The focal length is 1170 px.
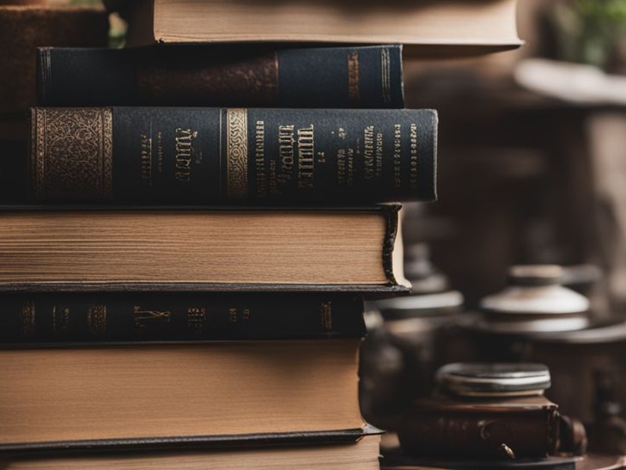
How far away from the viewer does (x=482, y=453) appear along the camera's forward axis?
97 cm

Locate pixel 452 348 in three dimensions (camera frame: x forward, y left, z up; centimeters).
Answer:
(128, -15, -12)

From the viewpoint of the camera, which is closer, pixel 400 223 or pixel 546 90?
pixel 400 223

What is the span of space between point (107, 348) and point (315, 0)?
0.32 m

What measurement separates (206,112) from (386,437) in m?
0.44

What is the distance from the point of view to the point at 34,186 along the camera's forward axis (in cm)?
87

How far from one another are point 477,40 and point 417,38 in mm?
55

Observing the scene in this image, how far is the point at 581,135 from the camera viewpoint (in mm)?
2724

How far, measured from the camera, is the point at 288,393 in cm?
91

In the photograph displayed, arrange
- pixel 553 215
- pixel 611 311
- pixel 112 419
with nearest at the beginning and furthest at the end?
pixel 112 419 → pixel 611 311 → pixel 553 215

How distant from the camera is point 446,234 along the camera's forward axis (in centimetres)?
370

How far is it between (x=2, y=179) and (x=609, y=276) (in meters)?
1.70

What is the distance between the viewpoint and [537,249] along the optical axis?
193 centimetres

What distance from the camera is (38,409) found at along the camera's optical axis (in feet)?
2.80

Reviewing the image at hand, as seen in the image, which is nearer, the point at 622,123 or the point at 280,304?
the point at 280,304

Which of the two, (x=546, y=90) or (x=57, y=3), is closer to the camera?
(x=57, y=3)

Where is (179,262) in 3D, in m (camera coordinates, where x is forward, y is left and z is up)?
(0.89, 0.10, -0.02)

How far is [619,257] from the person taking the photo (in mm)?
2514

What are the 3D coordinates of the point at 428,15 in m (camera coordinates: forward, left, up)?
(0.99, -0.10, 0.19)

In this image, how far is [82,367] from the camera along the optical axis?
2.85ft

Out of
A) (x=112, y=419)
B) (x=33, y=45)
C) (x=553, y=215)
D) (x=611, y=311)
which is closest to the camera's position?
(x=112, y=419)

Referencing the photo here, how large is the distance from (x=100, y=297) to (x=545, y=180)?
2.09 meters

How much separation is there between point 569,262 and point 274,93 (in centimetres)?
162
